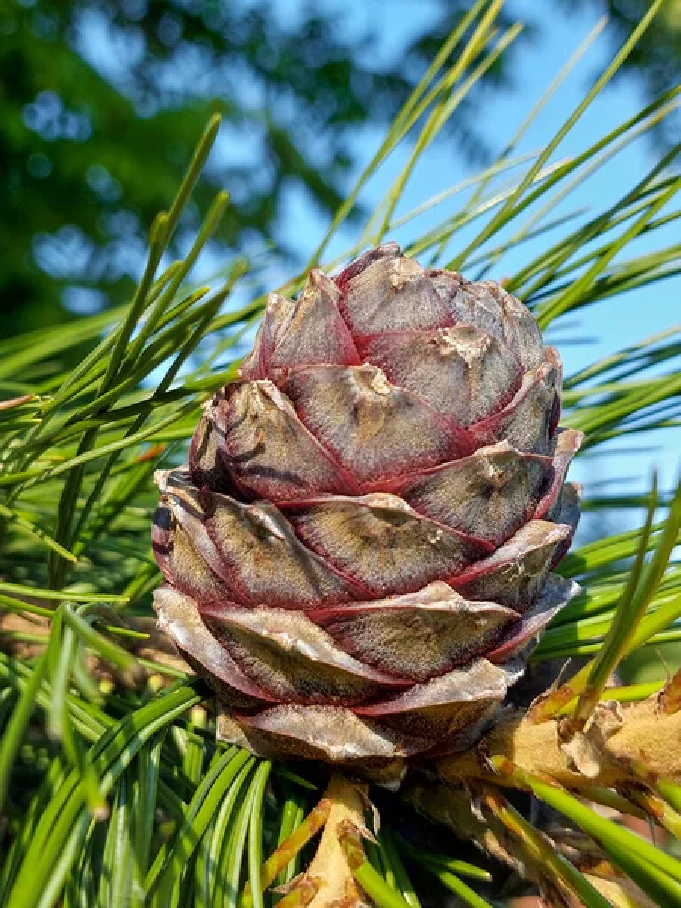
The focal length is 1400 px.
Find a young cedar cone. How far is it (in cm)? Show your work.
Pixel: (371, 515)
Opposite edges: (298, 755), (444, 274)
Apparent size = sqrt((444 - 298)^2 + (755 - 274)^2) = 503 px
Actual size: about 6.6 cm
Distance = focal length * actual size / apparent size = 1400 * 6.6 / 503 = 18.4 cm
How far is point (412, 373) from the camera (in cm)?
18.5
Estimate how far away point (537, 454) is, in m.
0.190
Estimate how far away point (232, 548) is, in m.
0.186
